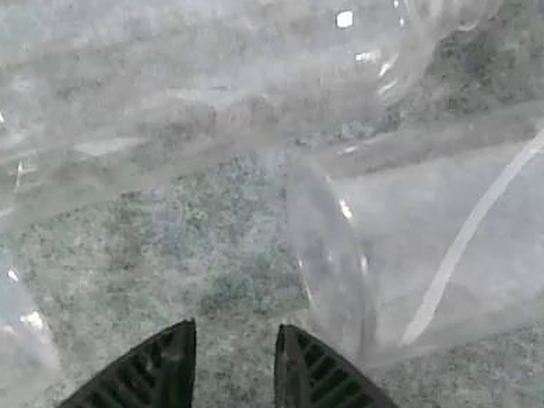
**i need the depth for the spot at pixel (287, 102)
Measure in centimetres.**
14.5cm.

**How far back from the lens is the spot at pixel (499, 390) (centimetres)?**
14.2cm.

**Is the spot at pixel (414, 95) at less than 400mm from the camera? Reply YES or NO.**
YES.

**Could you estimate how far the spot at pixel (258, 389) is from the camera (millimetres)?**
135mm.

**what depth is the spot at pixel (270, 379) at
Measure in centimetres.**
13.6cm.

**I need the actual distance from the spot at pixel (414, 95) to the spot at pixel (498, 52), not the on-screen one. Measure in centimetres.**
2.3cm.

